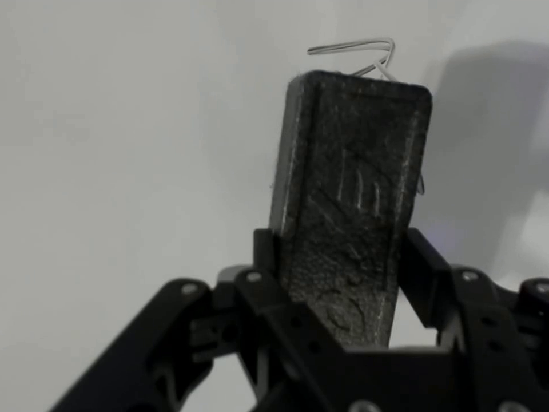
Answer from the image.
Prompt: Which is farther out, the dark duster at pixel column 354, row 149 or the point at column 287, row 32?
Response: the point at column 287, row 32

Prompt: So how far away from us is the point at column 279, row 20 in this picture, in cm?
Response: approx. 27.0 centimetres

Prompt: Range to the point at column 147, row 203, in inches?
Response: approx. 12.1 inches

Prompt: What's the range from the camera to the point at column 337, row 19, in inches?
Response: approx. 10.5 inches

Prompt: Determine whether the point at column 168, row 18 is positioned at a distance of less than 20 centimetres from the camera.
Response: no

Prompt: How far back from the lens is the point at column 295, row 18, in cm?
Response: approx. 26.8 centimetres

